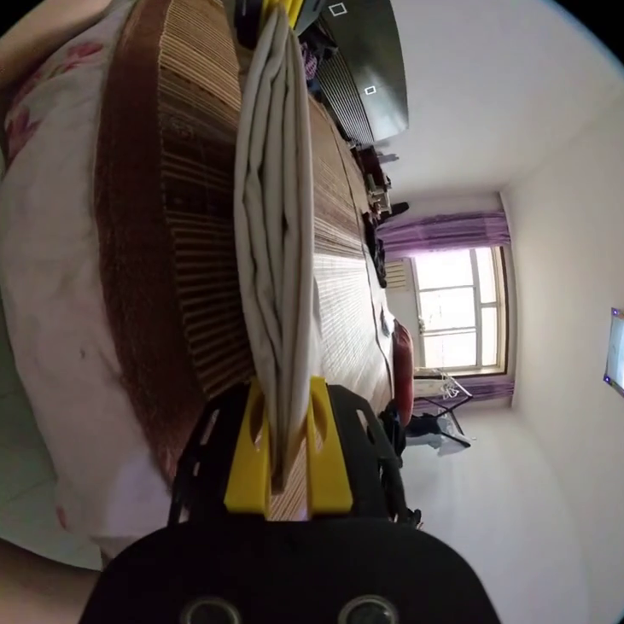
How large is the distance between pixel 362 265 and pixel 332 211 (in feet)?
1.171

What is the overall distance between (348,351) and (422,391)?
132.14 inches

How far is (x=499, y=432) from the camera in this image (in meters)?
3.243

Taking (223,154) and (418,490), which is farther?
(418,490)

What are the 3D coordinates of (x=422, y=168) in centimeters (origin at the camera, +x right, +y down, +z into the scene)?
(146.1, -192.4, 275.8)

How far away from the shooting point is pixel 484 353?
14.022 ft

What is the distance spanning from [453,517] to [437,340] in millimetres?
3289

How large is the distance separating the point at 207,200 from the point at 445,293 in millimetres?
4954

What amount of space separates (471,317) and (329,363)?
490.0 centimetres

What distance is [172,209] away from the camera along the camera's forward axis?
180 mm

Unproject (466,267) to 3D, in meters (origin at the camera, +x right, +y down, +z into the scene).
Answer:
(2.950, -0.933, 4.111)

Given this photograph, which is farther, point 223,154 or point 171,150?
point 223,154

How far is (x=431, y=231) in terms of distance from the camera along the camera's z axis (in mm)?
3944

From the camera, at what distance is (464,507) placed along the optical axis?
2123 millimetres

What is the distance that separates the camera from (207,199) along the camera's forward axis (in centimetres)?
21.9

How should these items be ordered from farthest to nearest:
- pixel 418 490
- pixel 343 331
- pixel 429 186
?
pixel 429 186, pixel 418 490, pixel 343 331

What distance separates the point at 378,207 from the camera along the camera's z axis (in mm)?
2725

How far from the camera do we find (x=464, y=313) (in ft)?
14.103

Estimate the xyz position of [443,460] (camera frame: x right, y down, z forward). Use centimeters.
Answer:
(222.3, 230.2, 310.6)

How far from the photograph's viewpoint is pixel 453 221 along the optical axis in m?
3.759

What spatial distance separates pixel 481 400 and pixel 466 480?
2019 millimetres

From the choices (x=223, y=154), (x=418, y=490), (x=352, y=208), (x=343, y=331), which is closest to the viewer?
(x=223, y=154)

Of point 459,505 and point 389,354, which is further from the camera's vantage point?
point 459,505
